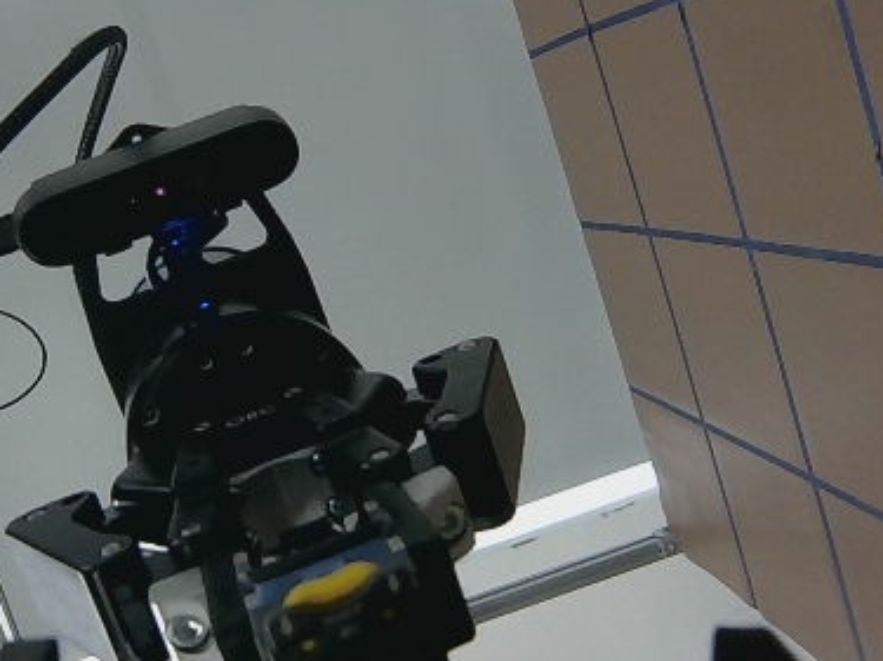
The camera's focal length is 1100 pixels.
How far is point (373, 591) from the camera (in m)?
0.18
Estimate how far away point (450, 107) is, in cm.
245.9
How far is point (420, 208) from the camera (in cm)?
248.1
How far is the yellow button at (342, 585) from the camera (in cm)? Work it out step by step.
True span ≈ 1.7 cm
Edge pixels: (286, 608), (380, 571)
Span in the image = √((380 − 286)² + (608 − 571)²) = 101 px
Distance = focal length × true span / span in the image = 1100 × 1.7 / 101 = 18.5 cm
